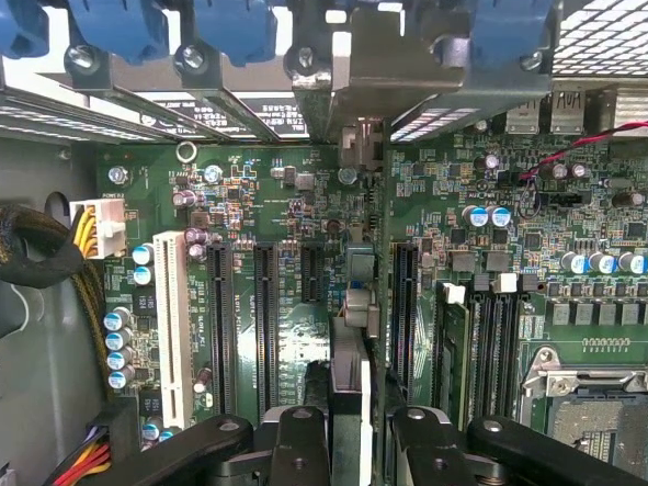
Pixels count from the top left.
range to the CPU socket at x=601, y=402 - 0.198 m
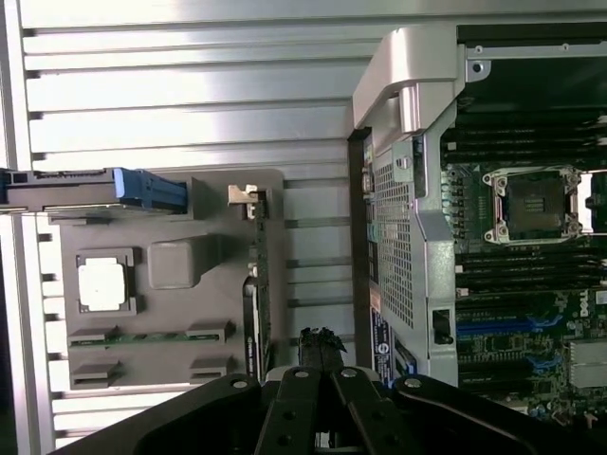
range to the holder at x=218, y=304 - 0.368 m
